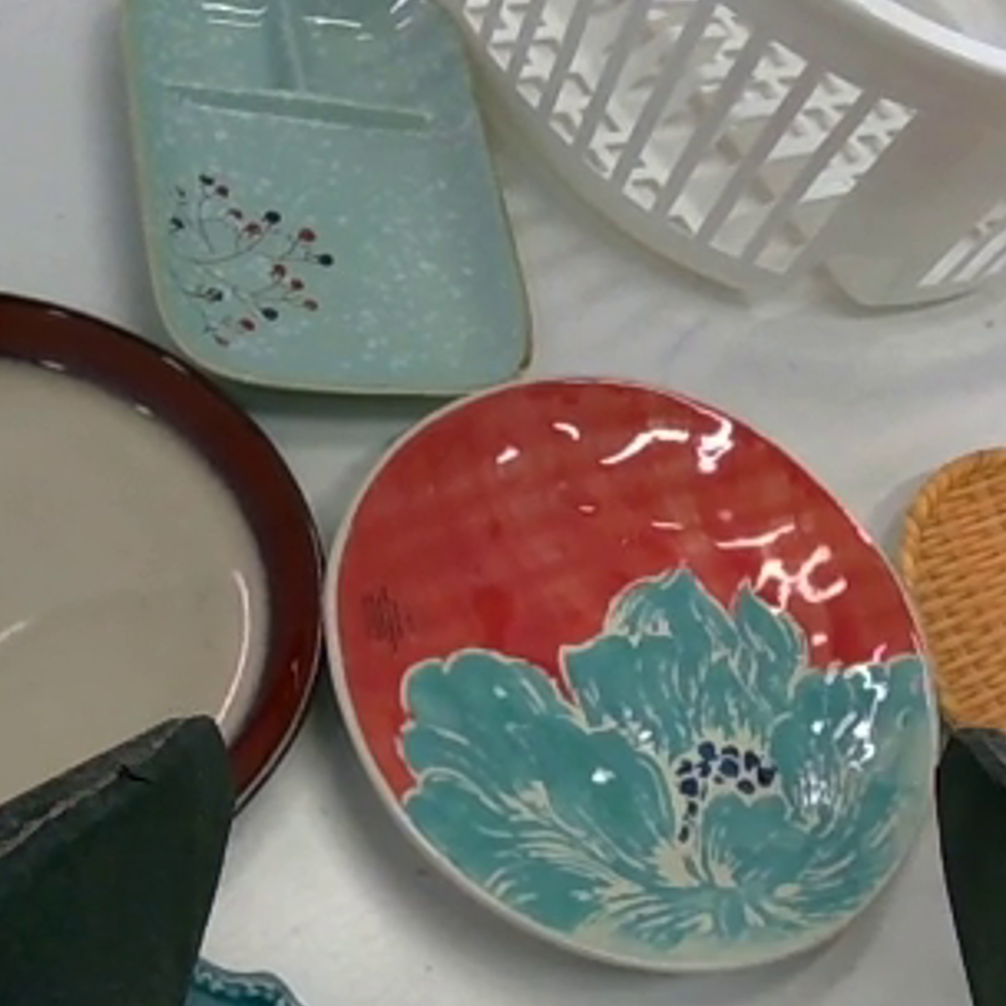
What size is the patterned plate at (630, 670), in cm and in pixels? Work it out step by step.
Physical span ≈ 21.3 cm
Opposite edges: (361, 494), (900, 854)
Span in pixels = √((900 − 361)² + (854 − 494)²) = 648 px
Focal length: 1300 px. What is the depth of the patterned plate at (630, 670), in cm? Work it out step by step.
Depth = focal length × physical span ÷ span in pixels = 1300 × 21.3 ÷ 648 = 42.7 cm
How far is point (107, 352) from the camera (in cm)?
41.1
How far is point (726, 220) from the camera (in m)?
0.531
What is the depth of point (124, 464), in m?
0.413
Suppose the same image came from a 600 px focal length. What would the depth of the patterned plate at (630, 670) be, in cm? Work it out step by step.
Depth = focal length × physical span ÷ span in pixels = 600 × 21.3 ÷ 648 = 19.7 cm
